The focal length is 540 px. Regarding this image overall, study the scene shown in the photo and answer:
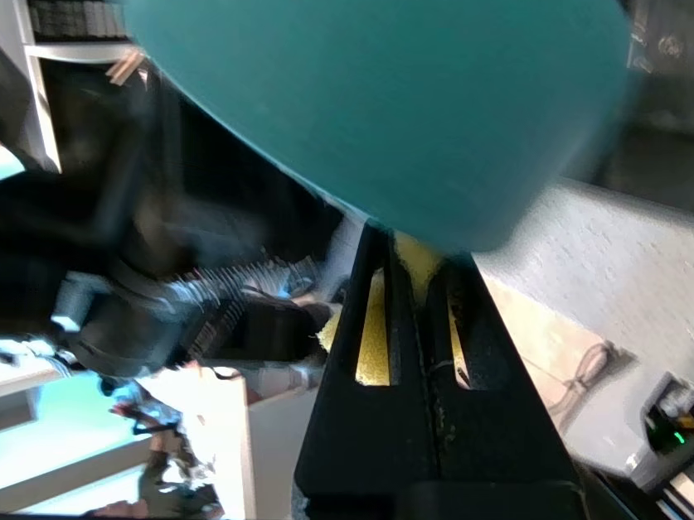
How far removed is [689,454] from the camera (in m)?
0.960

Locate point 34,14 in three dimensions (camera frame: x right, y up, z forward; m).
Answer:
(-0.663, 0.523, 1.132)

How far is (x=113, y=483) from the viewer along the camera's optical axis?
14.141 ft

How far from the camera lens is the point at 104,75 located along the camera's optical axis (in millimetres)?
1212

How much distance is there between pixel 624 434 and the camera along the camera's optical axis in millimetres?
1167

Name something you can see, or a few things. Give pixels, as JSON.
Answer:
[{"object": "bowl", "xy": [365, 74]}, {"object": "sponge", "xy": [374, 337]}]

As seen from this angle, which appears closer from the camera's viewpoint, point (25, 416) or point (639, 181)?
point (639, 181)

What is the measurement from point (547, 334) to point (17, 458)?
14.576ft

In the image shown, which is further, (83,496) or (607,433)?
(83,496)

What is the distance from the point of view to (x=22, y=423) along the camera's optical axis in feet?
14.151

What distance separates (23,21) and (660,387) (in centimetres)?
153.0

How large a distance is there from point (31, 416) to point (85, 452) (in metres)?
0.540

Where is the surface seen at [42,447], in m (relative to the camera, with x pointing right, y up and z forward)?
(-2.469, -1.524, 4.413)

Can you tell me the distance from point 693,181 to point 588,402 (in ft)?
3.265

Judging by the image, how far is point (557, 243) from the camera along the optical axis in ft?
1.336

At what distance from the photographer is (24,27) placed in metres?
1.124

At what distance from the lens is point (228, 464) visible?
1855mm

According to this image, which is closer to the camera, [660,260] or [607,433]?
[660,260]
